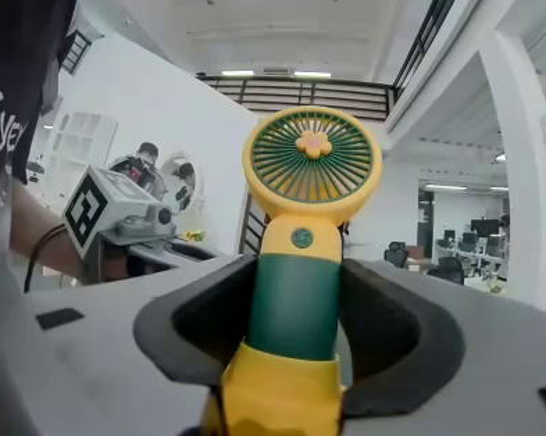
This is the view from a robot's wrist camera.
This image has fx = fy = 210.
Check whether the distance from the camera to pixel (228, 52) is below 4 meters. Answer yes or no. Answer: No
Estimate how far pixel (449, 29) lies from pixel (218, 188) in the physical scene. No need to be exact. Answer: About 2.5 meters
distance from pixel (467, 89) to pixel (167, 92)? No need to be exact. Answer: About 3.1 meters
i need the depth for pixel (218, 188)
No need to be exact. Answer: About 2.0 meters
